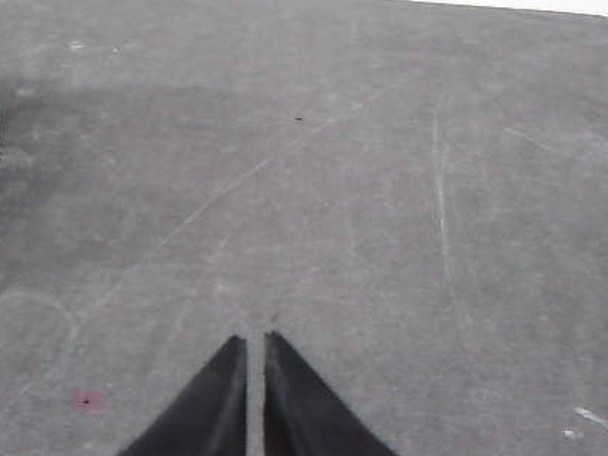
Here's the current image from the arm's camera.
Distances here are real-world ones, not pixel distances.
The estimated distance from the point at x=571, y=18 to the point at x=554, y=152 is 13.2 inches.
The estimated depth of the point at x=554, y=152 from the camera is 18.0 inches.
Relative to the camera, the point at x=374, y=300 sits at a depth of 12.4 inches.
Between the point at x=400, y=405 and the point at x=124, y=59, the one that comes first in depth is the point at x=400, y=405.
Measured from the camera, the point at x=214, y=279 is 12.3 inches away.
